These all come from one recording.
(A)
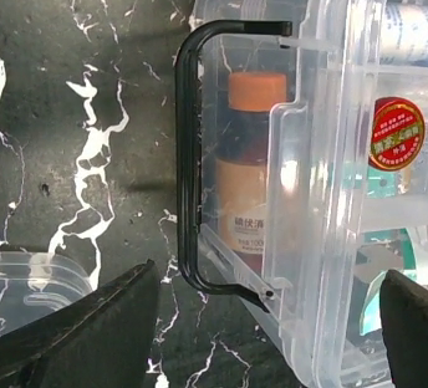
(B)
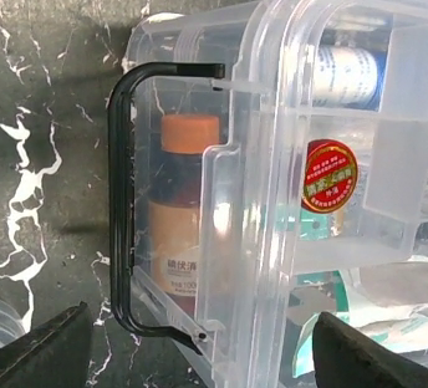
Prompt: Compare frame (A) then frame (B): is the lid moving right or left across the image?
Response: Left

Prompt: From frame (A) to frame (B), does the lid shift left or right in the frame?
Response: Left

